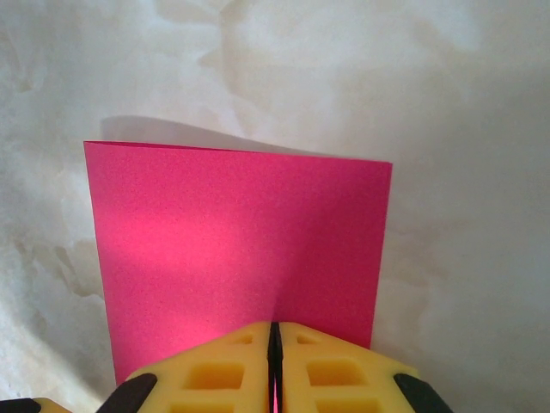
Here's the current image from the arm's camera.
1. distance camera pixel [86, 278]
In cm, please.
13.8 centimetres
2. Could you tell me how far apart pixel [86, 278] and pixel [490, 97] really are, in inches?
5.8 inches
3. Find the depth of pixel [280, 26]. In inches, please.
3.0 inches
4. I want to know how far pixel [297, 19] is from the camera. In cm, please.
7.5 centimetres
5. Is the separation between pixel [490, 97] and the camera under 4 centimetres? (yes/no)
No
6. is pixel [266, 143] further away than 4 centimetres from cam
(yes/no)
Yes
